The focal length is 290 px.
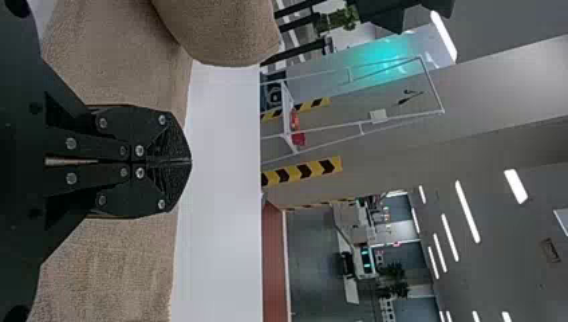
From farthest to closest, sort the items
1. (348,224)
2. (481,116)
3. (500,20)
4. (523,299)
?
(348,224) → (523,299) → (500,20) → (481,116)

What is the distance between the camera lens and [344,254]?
21.746ft

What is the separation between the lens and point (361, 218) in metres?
8.33

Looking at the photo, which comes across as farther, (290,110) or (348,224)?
(348,224)

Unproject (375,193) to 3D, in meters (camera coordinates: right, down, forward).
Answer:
(0.867, 0.338, 2.884)

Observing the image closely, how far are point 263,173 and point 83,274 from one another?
2.31 meters

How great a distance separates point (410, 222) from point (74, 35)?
12790mm

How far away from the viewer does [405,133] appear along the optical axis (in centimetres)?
224.0

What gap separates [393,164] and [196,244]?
2.23 meters

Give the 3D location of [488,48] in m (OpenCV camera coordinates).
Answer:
(2.706, -1.498, 3.900)

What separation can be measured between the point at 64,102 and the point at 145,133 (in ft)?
0.15

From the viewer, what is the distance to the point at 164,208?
0.17 metres

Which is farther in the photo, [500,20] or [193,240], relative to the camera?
[500,20]

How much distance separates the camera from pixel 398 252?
38.454 feet

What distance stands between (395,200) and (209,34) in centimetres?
1278.8

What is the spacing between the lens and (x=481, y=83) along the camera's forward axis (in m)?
2.19

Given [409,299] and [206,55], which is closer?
[206,55]

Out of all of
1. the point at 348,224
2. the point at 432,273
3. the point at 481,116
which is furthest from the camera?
the point at 432,273

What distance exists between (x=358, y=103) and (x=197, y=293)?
93.10 inches

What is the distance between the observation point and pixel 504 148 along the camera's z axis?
2235 millimetres

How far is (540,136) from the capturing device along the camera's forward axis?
210.3 centimetres

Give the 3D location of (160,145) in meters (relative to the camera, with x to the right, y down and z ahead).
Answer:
(-0.076, -0.008, 0.173)

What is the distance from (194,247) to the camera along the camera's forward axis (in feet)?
1.13
